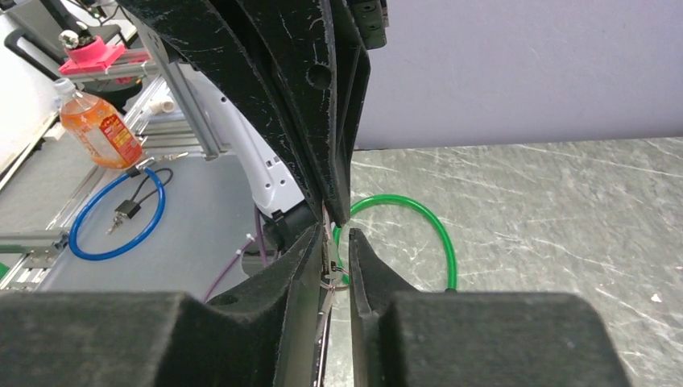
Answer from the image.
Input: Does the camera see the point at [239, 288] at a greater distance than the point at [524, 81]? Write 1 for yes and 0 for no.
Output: 0
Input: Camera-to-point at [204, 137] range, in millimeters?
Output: 744 mm.
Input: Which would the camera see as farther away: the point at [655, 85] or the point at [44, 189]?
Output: The point at [44, 189].
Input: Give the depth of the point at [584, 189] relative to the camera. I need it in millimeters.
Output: 594 mm.
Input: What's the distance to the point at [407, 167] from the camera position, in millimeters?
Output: 681 mm.
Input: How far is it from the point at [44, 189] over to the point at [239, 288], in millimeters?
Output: 2627 mm.
